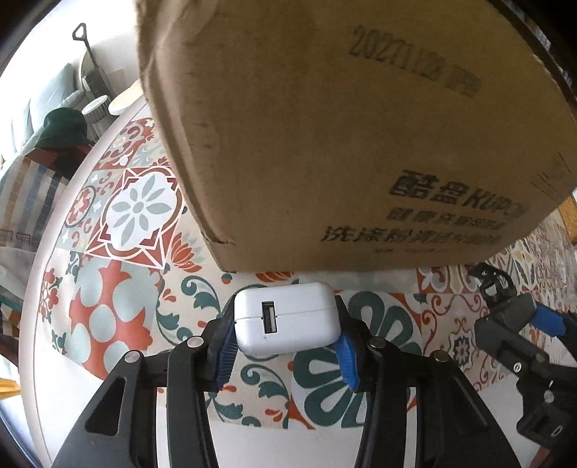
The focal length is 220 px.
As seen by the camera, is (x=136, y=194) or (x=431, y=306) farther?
(x=136, y=194)

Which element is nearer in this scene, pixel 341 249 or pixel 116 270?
pixel 341 249

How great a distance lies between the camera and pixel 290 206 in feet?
0.234

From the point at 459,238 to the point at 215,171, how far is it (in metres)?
0.127

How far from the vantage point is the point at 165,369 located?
2.55 inches

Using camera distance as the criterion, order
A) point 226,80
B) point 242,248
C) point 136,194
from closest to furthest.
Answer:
point 226,80
point 242,248
point 136,194

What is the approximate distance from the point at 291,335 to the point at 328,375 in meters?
0.060

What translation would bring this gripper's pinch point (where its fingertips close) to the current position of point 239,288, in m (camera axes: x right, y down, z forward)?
(-0.029, -0.007, 0.006)

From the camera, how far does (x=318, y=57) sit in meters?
0.029

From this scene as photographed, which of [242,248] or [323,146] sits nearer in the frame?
[323,146]

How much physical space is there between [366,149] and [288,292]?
0.063 m

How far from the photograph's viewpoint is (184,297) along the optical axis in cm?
13.0

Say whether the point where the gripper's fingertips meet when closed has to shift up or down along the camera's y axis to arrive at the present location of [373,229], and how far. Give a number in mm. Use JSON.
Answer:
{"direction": "up", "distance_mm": 41}

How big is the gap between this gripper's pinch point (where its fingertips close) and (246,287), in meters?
0.027

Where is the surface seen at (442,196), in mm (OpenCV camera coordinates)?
(57, -18, 65)

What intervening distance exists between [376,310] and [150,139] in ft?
0.922

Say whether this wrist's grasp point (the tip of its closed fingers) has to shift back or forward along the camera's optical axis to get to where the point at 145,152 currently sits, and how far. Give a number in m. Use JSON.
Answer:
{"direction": "forward", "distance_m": 0.059}

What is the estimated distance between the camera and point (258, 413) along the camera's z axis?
10.2 centimetres

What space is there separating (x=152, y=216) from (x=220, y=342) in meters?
0.129

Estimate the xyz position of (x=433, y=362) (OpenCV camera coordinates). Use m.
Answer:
(0.055, 0.044, 0.060)

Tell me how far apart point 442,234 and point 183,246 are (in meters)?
0.162

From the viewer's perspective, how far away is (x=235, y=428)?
9.6 centimetres

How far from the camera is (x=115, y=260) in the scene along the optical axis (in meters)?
0.135

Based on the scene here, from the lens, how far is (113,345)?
0.107m

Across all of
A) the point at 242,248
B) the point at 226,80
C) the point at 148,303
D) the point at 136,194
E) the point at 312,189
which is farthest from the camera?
the point at 136,194

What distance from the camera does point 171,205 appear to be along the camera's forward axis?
0.527 ft

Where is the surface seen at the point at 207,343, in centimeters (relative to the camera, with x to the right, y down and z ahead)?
(-3.1, 3.9, 7.7)
